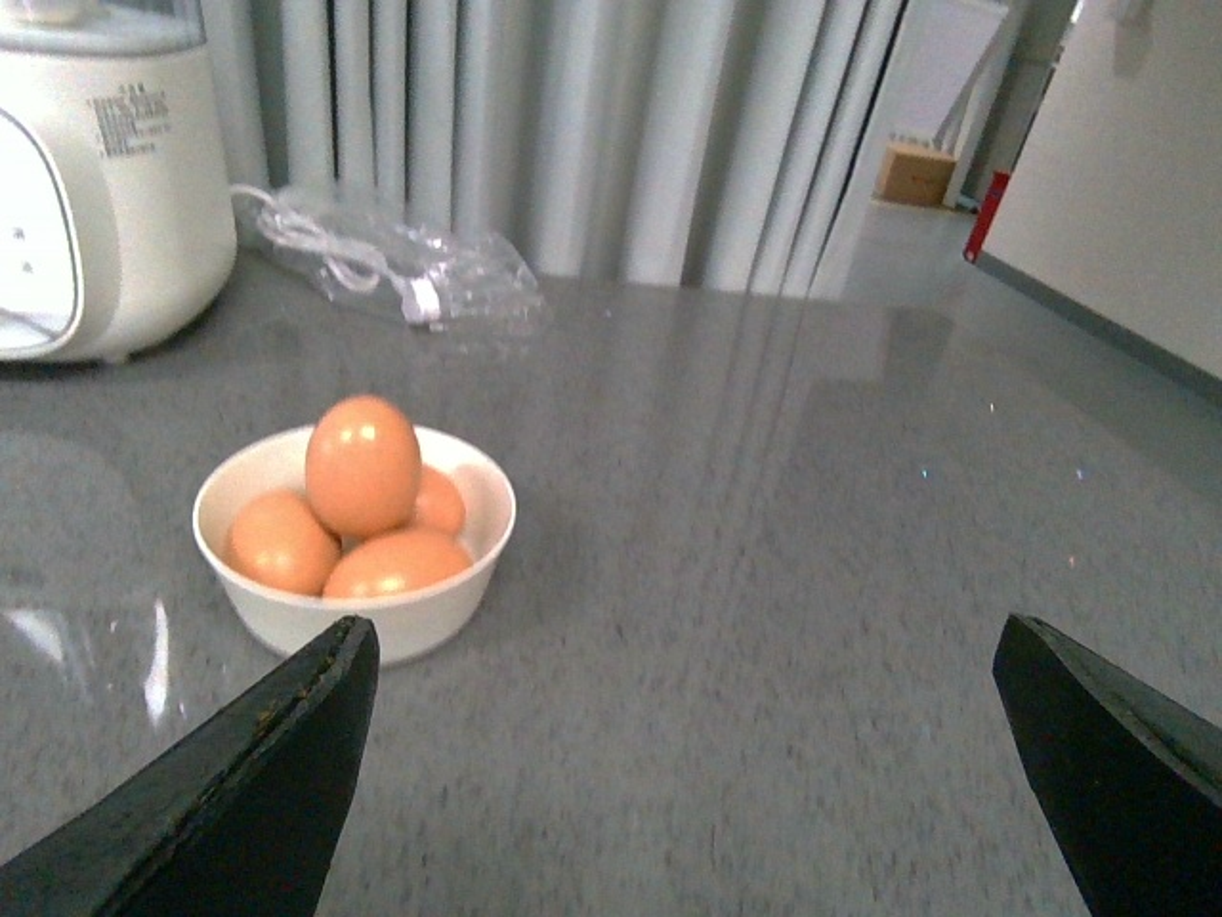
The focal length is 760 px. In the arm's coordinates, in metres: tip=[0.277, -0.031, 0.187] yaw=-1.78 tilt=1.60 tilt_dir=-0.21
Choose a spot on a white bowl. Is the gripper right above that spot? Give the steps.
White bowl: at (449, 595)
Spot straight below the gripper: below the image
Error right in the image ≈ -0.052 m
Error up in the image ≈ 0.135 m
Image right, in the arm's axes = (cos(yaw), sin(yaw)) = (cos(-1.78), sin(-1.78)) = (-0.208, -0.978)
Image up, in the arm's axes = (-sin(yaw), cos(yaw)) = (0.978, -0.208)
Move = error right × image right + error up × image up = -0.052 × (-0.208, -0.978) + 0.135 × (0.978, -0.208) = (0.143, 0.023) m
Goal = tip + move = (0.277, -0.031) + (0.143, 0.023) = (0.420, -0.008) m
Length of the move = √(0.143² + 0.023²) = 0.145 m
Lined up (within 0.02 m)? 0.145 ≥ 0.02, so no
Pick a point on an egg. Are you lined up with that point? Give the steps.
Egg: at (361, 465)
Spot straight below the gripper: below the image
Error right in the image ≈ -0.091 m
Error up in the image ≈ 0.164 m
Image right, in the arm's axes = (cos(yaw), sin(yaw)) = (cos(-1.78), sin(-1.78)) = (-0.208, -0.978)
Image up, in the arm's axes = (-sin(yaw), cos(yaw)) = (0.978, -0.208)
Move = error right × image right + error up × image up = -0.091 × (-0.208, -0.978) + 0.164 × (0.978, -0.208) = (0.179, 0.055) m
Goal = tip + move = (0.277, -0.031) + (0.179, 0.055) = (0.456, 0.024) m
Length of the move = √(0.179² + 0.055²) = 0.187 m
Lined up (within 0.02 m)? 0.187 ≥ 0.02, so no
